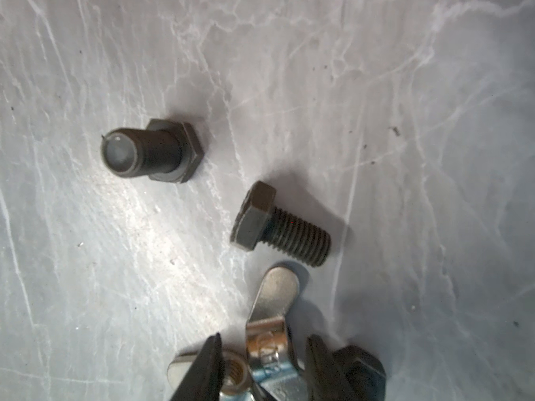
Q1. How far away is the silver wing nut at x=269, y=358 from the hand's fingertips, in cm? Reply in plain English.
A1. The gap is 0.6 cm.

